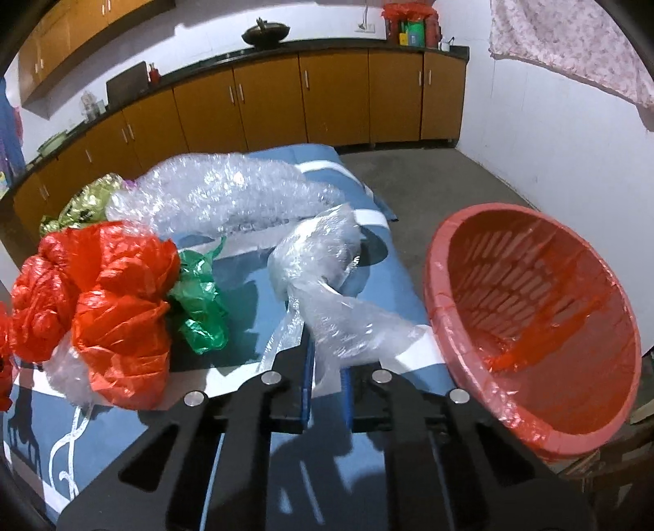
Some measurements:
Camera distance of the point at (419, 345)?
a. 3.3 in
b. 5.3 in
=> b
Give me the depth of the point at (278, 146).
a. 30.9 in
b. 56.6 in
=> b
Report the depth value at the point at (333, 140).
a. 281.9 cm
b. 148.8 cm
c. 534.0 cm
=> b
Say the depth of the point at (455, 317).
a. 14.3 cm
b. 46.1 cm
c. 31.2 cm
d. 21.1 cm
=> a
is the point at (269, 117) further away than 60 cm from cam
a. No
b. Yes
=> b
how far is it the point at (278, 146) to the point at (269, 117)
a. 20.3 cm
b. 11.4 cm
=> a
